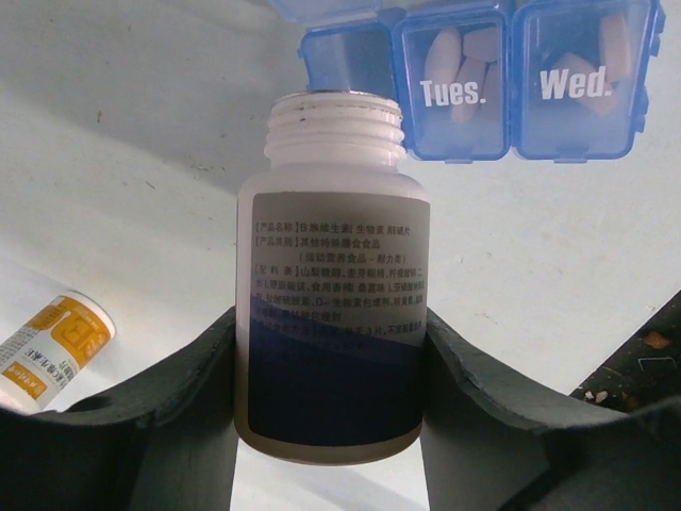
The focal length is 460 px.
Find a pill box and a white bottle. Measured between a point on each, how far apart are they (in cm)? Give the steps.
Pill box: pixel (508, 73), depth ≈ 11.2 cm
White bottle: pixel (332, 212), depth ≈ 9.9 cm
Gap across the image ≈ 5.6 cm
Depth gap = 11.2 − 9.9 = 1.3 cm
Total distance = √(gap across the image² + depth gap²) = √(5.6² + 1.3²) = 5.7 cm
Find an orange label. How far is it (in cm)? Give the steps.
Pixel: (16, 373)
Edges: (8, 366), (42, 392)
Size in pixels = √((42 − 8)² + (392 − 366)²) = 43 px
Real size ≈ 2.6 cm
Depth = focal length × real size / size in pixels = 460 × 2.6 / 43 = 27.8 cm
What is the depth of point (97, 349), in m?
0.336
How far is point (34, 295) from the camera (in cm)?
37.1
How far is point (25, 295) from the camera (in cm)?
37.9
